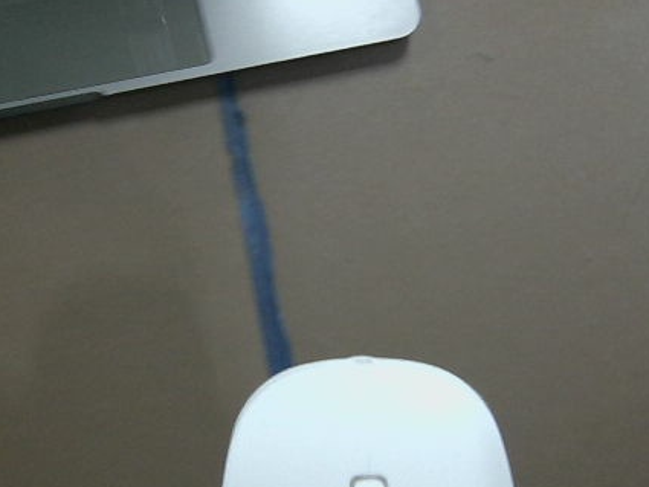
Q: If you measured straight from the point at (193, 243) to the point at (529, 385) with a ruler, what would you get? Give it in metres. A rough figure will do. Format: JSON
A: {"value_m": 0.14}
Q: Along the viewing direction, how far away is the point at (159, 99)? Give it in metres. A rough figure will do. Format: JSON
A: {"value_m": 0.27}
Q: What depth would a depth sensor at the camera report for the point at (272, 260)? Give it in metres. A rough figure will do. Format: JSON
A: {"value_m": 0.26}
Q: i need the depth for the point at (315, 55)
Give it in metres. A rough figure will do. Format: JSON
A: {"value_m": 0.28}
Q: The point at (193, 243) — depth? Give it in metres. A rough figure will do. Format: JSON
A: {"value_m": 0.26}
